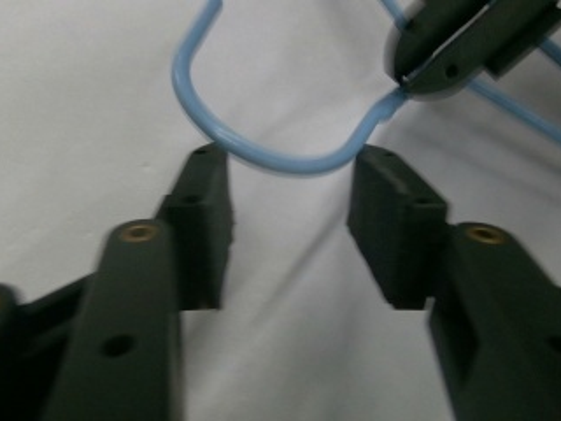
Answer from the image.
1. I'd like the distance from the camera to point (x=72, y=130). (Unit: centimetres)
approx. 12.7 centimetres
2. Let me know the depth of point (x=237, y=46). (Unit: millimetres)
approx. 155 millimetres
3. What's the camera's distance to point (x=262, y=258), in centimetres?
approx. 12.5 centimetres
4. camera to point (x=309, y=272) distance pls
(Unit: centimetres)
approx. 12.7 centimetres
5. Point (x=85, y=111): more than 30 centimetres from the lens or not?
nope
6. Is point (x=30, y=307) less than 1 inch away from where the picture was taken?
nope
